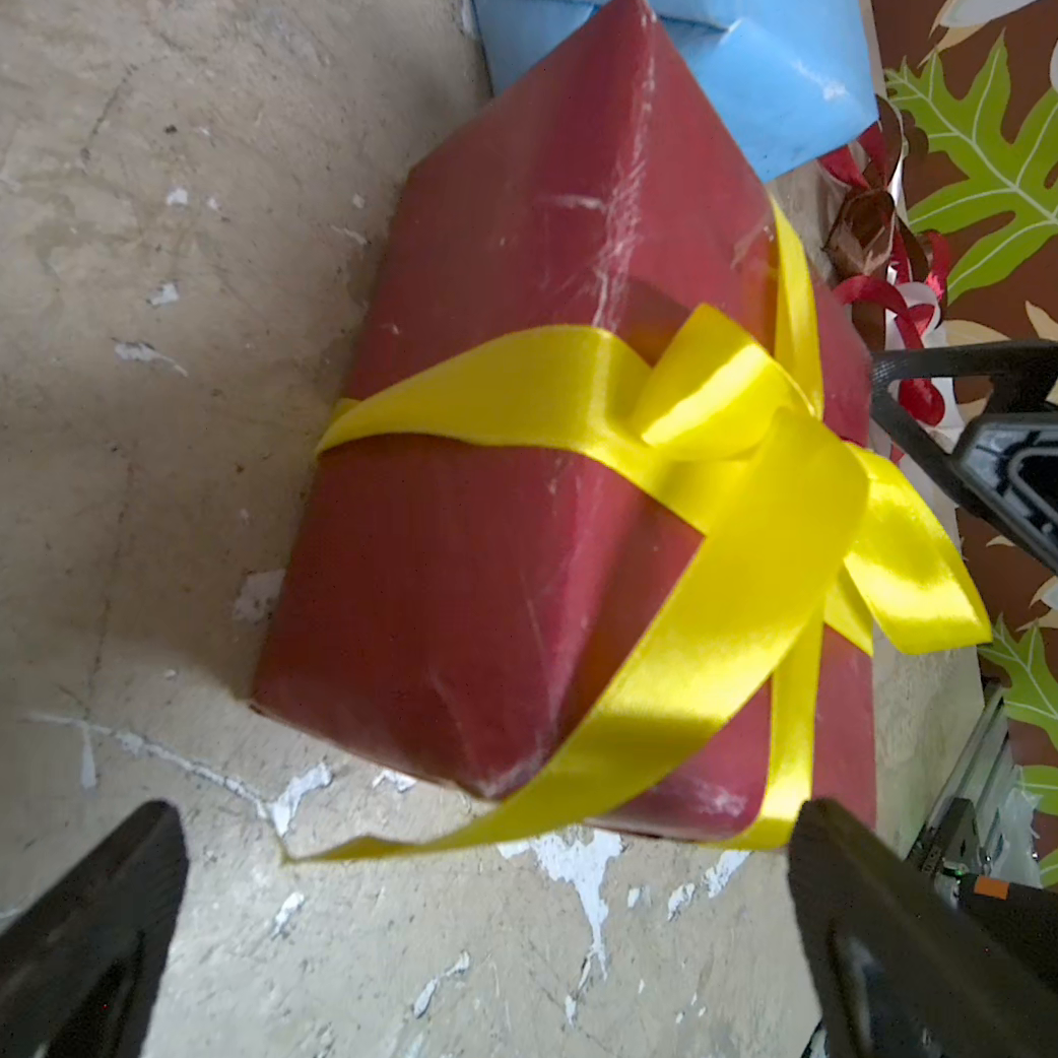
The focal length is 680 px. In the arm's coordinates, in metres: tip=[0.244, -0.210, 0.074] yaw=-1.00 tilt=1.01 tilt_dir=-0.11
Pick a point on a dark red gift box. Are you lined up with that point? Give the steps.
Dark red gift box: at (486, 570)
Where the gripper would land, going straight down: (276, 779)
Offset right in the picture ≈ -0.004 m
Offset up in the picture ≈ 0.035 m
Picture right, in the arm's axes = (cos(yaw), sin(yaw)) = (cos(-1.00), sin(-1.00)) = (0.540, -0.841)
Picture up, in the arm's axes = (-sin(yaw), cos(yaw)) = (0.841, 0.540)
Move = offset right * picture right + offset up * picture up = -0.004 * (0.540, -0.841) + 0.035 * (0.841, 0.540) = (0.027, 0.022) m
Goal = tip + move = (0.244, -0.210) + (0.027, 0.022) = (0.271, -0.188) m
Distance to move = sqrt(0.027^2 + 0.022^2) = 0.035 m
Lined up (within 0.02 m)? 0.035 >= 0.02, so no
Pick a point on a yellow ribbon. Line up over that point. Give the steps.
Yellow ribbon: at (824, 544)
Where the gripper would land, going straight down: (276, 779)
Offset right in the picture ≈ 0.042 m
Offset up in the picture ≈ 0.040 m
Picture right, in the arm's axes = (cos(yaw), sin(yaw)) = (cos(-1.00), sin(-1.00)) = (0.540, -0.841)
Picture up, in the arm's axes = (-sin(yaw), cos(yaw)) = (0.841, 0.540)
Move = offset right * picture right + offset up * picture up = 0.042 * (0.540, -0.841) + 0.040 * (0.841, 0.540) = (0.056, -0.014) m
Goal = tip + move = (0.244, -0.210) + (0.056, -0.014) = (0.300, -0.224) m
Distance to move = sqrt(0.056^2 + (-0.014)^2) = 0.058 m
Lined up before moving (within 0.02 m)? 0.058 >= 0.02, so no
